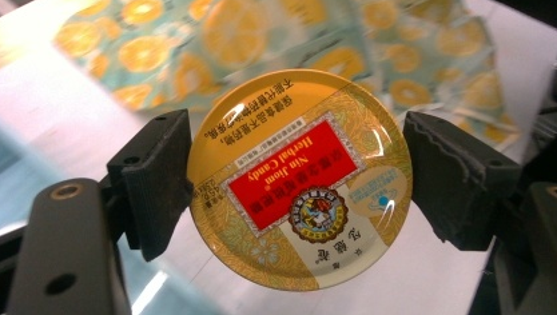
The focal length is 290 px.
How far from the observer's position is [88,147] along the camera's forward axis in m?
0.276

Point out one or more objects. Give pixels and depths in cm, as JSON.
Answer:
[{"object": "round yellow candy tin", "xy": [298, 180], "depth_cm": 9.7}]

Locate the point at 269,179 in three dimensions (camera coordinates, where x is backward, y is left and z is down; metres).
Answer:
(-0.097, 0.003, 0.007)

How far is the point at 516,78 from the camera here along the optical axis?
38.4 centimetres

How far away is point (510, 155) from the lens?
12.90 inches

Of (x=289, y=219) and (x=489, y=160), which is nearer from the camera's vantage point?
(x=489, y=160)

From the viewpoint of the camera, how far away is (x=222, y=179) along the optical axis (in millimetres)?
98

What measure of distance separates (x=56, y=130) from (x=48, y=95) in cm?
4.6

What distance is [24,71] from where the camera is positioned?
308 millimetres

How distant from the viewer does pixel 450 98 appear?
34.8 centimetres

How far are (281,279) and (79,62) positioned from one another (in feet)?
1.122

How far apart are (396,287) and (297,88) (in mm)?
226

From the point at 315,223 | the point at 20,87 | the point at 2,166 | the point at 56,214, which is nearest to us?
the point at 56,214

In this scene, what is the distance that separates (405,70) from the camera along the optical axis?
1.143ft

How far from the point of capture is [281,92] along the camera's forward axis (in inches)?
3.77

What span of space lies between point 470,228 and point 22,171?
334 millimetres

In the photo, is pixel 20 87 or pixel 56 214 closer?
pixel 56 214

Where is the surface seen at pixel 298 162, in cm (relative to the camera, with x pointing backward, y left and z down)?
(-9.7, -0.7, 0.2)
